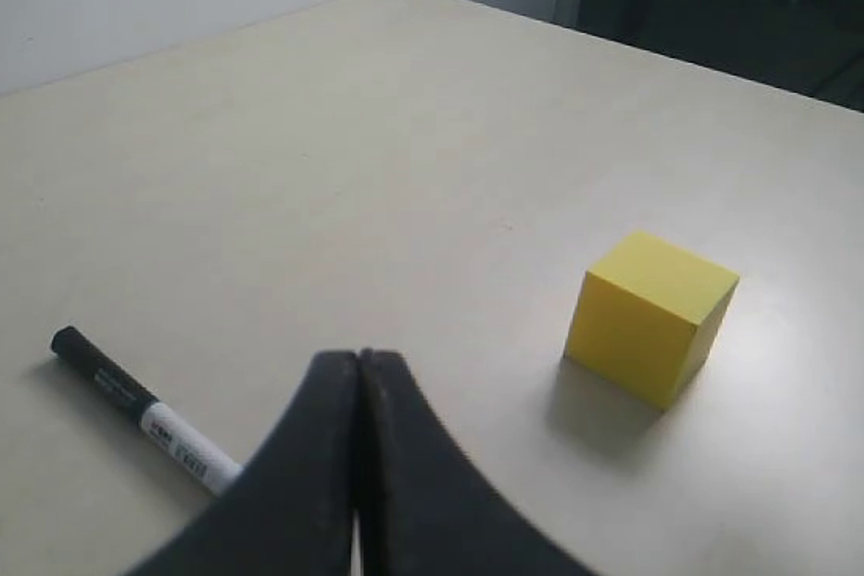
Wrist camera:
> open gripper how much for the yellow cube?
7.2 cm or so.
> what is distance of the marker to the camera
About 37.0 cm from the camera.
